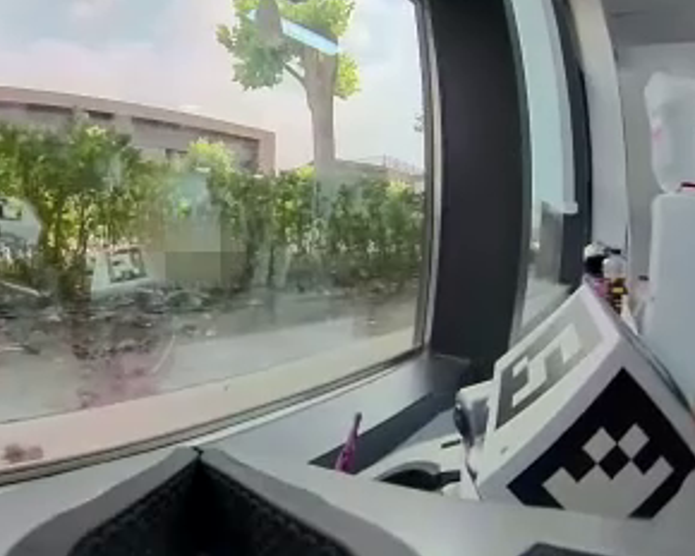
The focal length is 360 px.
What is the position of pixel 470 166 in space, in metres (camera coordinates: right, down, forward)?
(0.183, -0.156, 0.544)

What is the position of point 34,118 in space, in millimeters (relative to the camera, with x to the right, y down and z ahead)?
(-192, -110, 163)

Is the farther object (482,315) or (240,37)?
(482,315)

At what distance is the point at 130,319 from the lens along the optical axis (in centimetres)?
23.3

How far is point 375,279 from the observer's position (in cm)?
49.0

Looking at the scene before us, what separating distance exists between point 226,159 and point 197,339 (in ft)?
0.520

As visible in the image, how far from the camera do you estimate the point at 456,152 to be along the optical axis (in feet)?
1.815

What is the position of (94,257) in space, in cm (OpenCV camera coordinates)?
(-17.1, -1.5, 20.7)

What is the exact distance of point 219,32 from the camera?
275 millimetres

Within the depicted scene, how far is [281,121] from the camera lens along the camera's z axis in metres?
0.341

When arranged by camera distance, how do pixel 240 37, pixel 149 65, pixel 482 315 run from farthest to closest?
pixel 482 315, pixel 240 37, pixel 149 65

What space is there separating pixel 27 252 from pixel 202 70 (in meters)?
0.209

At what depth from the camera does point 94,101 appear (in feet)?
0.640

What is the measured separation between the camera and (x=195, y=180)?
269mm

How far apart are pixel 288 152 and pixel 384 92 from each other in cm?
21.4

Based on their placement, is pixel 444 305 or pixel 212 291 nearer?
pixel 212 291

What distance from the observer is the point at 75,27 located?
175mm

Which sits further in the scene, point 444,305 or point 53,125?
point 444,305

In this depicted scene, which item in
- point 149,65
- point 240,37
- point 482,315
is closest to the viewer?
point 149,65

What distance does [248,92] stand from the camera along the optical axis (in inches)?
12.03

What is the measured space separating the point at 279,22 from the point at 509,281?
42.8 centimetres

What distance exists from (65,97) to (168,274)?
0.508 feet

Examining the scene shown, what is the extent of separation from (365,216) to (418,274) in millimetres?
160
